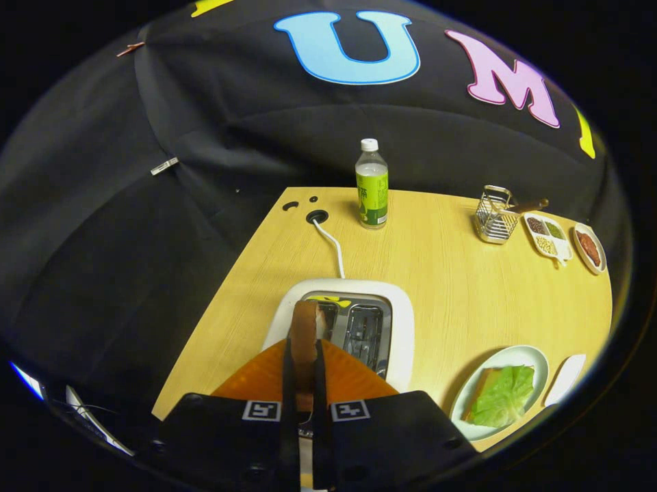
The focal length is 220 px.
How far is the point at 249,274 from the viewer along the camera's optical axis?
449mm

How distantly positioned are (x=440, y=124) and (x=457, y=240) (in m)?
0.333

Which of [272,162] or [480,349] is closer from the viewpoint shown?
[480,349]

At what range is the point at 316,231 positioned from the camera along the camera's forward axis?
0.518 metres

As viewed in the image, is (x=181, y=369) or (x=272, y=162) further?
(x=272, y=162)

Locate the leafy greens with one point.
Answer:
(506,397)

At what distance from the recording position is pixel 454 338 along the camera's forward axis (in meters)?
0.282

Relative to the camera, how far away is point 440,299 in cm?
34.0

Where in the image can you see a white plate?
(530, 355)

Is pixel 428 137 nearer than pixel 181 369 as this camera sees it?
No

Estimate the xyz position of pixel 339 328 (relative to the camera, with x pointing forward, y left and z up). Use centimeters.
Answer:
(16.7, -0.9, -7.5)

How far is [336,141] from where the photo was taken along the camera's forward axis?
55.5 cm

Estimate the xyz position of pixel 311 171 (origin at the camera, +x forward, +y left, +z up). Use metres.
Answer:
(0.657, 0.050, 0.266)

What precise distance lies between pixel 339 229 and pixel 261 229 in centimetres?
20.2

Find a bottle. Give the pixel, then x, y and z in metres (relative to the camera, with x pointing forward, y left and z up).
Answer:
[373,184], at (0.413, -0.088, 0.135)

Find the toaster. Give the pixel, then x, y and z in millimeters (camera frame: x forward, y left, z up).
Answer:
[404,321], at (162, -62, -68)

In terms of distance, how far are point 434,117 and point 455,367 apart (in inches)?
23.48

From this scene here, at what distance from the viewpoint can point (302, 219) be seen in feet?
1.855

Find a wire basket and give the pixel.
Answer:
[494,217]

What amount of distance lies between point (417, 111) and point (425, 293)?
47.7 centimetres

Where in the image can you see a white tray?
(569,375)

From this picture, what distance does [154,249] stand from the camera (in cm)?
60.7

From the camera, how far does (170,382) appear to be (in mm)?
262
